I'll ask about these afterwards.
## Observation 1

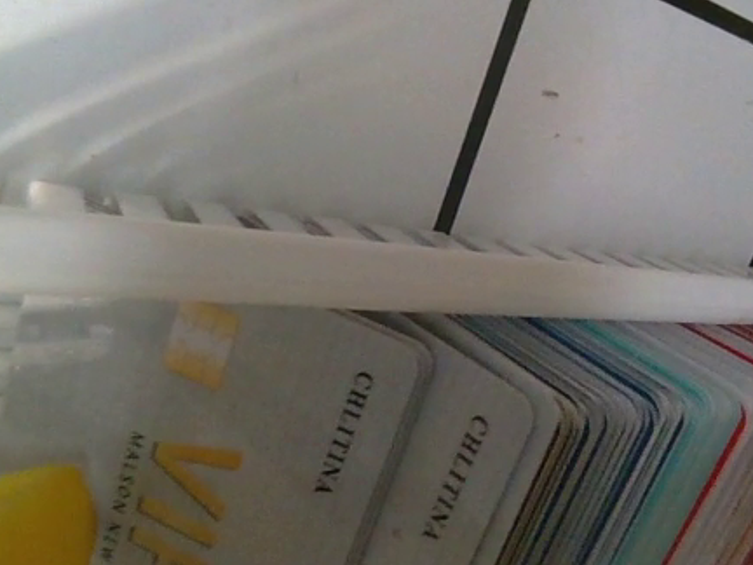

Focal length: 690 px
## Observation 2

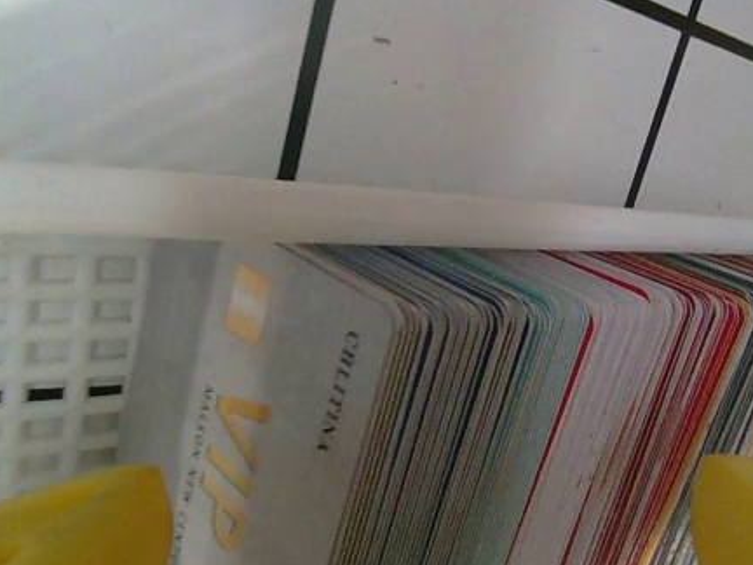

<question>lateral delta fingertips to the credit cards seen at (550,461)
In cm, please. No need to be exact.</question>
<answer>2 to the right</answer>
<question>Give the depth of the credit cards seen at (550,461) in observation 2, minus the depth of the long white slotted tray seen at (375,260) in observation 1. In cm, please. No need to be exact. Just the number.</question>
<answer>4</answer>
